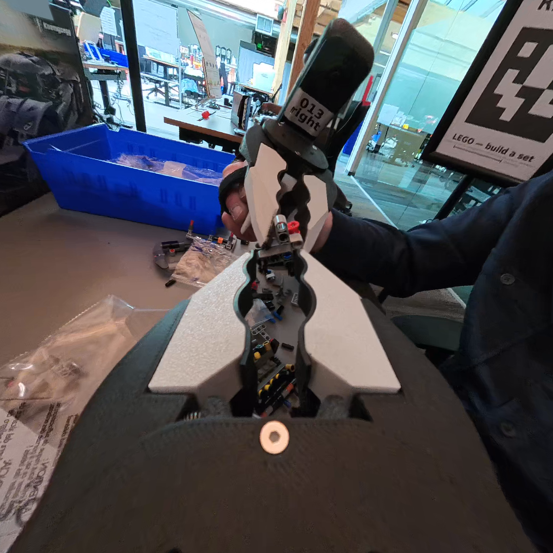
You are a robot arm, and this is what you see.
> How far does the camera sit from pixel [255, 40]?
478.9 centimetres
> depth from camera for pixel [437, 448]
5.1 centimetres
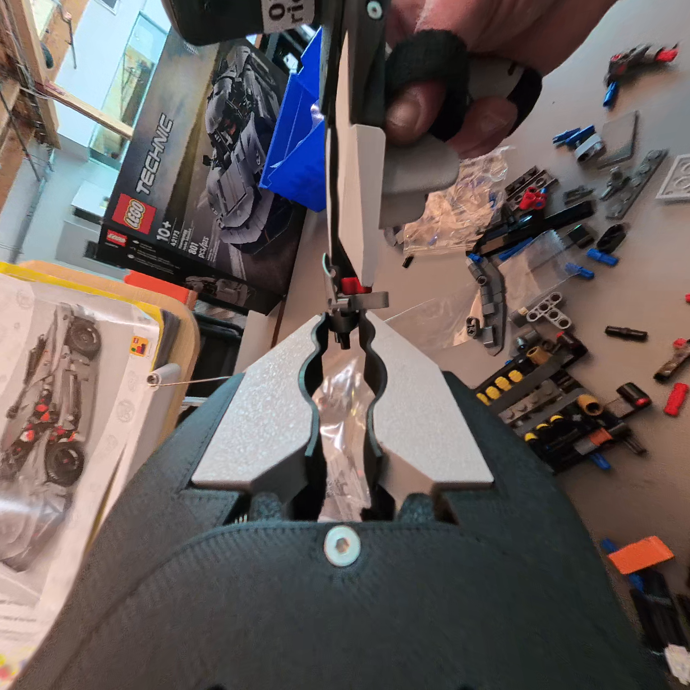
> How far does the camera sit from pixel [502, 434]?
7.3 centimetres
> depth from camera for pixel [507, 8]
11.7 centimetres
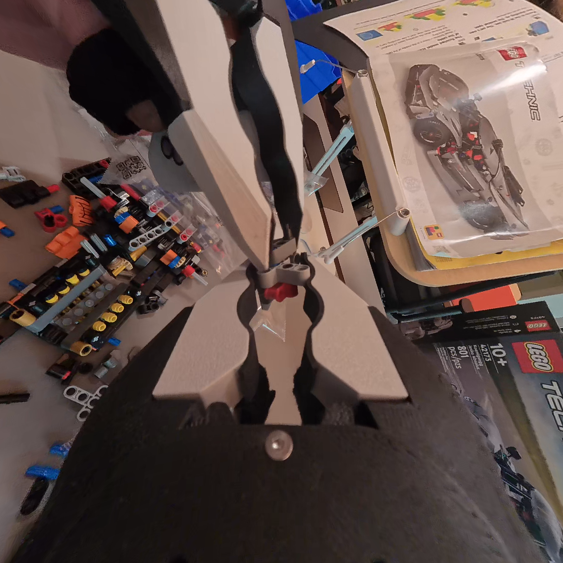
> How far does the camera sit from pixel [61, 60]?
10.2 centimetres
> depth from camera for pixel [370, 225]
31.2 centimetres
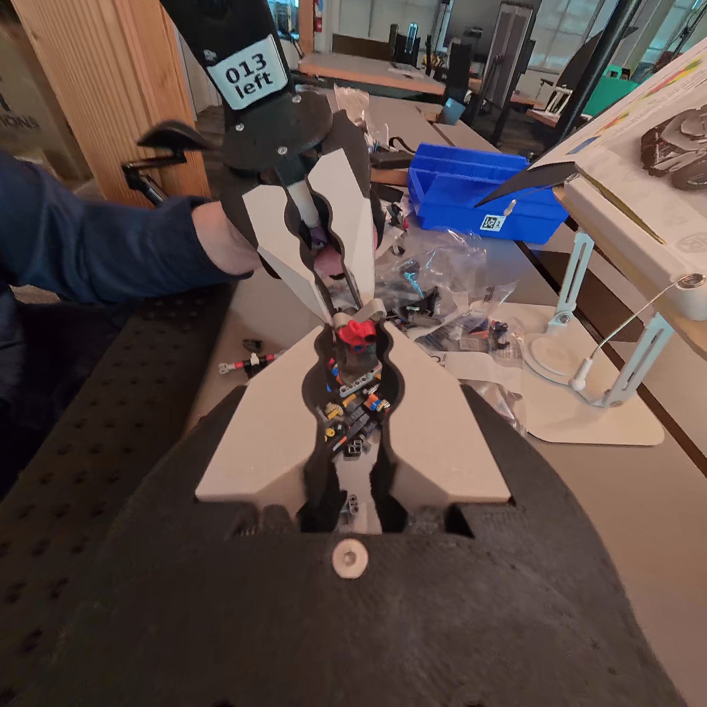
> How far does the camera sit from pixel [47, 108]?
185.9 centimetres
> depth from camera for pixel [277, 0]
405.5 centimetres
